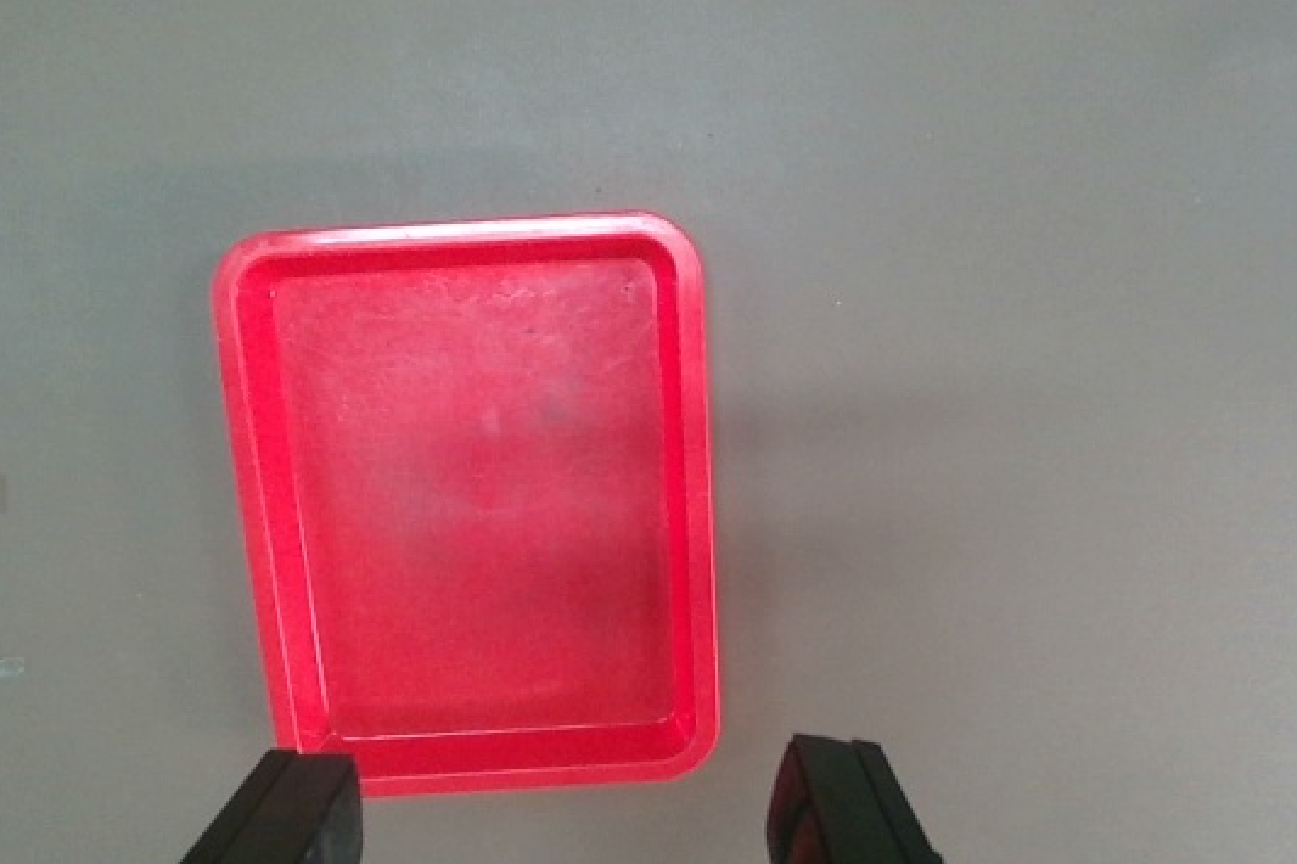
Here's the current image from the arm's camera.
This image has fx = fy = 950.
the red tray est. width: 26.5 cm
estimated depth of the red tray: 54.8 cm
